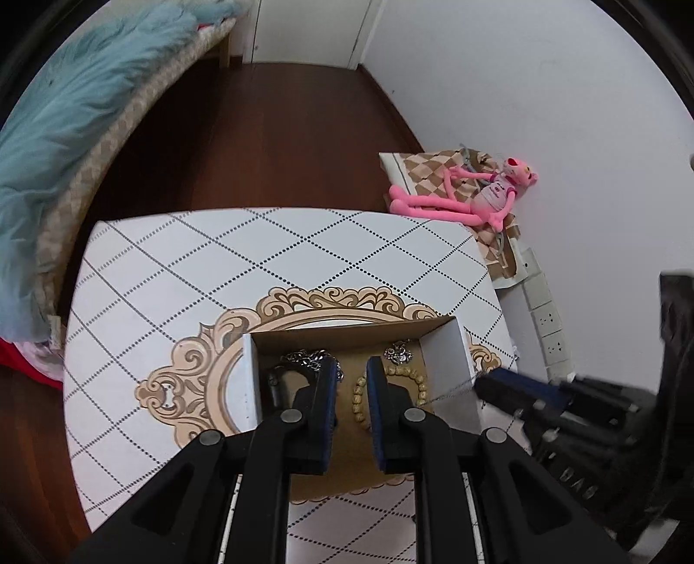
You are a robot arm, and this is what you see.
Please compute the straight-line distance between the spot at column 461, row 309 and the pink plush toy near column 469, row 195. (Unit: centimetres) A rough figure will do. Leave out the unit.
61
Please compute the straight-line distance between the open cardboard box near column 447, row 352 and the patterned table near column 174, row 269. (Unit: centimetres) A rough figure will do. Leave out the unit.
29
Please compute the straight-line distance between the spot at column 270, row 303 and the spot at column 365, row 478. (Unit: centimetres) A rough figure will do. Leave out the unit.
18
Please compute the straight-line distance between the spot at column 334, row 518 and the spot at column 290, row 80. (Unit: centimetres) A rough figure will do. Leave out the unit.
200
